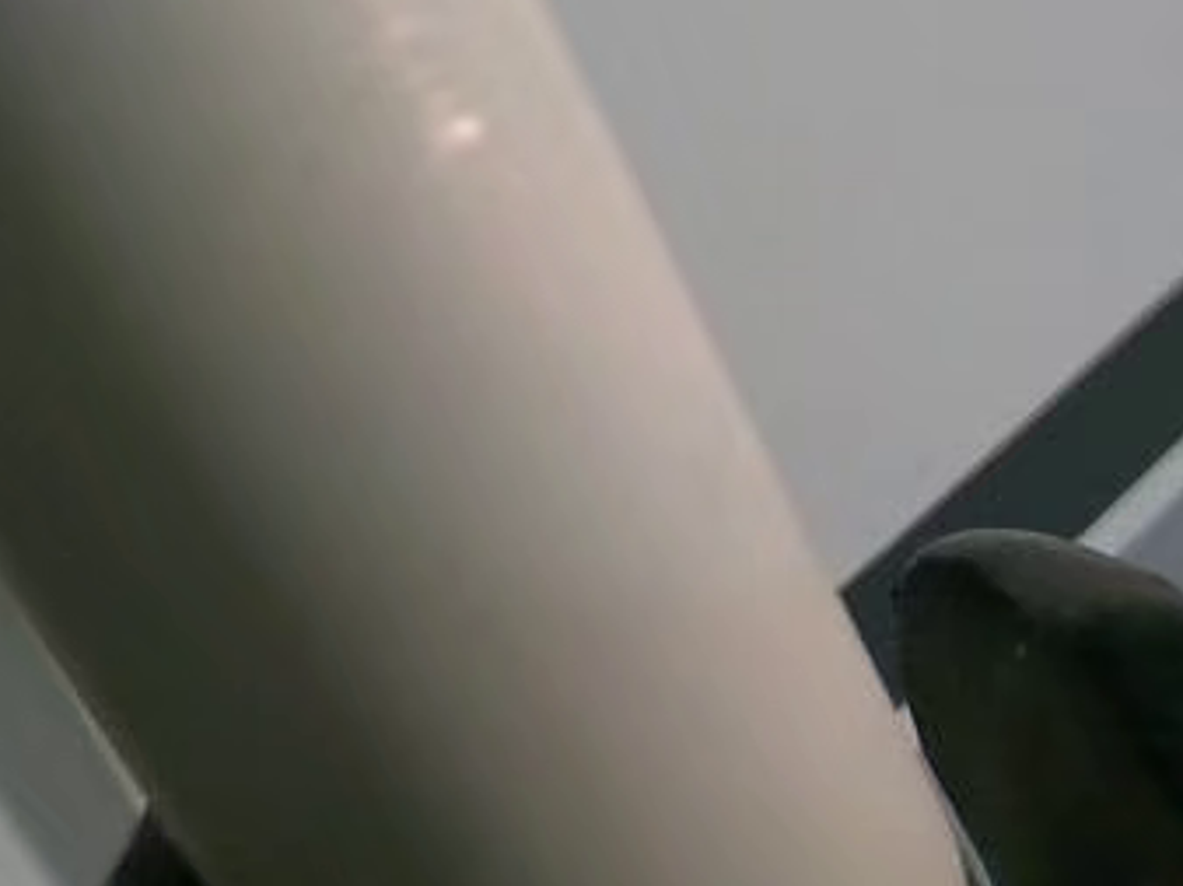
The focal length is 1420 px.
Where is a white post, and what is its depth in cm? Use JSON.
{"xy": [320, 292], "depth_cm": 5.4}
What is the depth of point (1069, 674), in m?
0.070
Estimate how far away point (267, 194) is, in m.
0.054
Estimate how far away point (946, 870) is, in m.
0.066
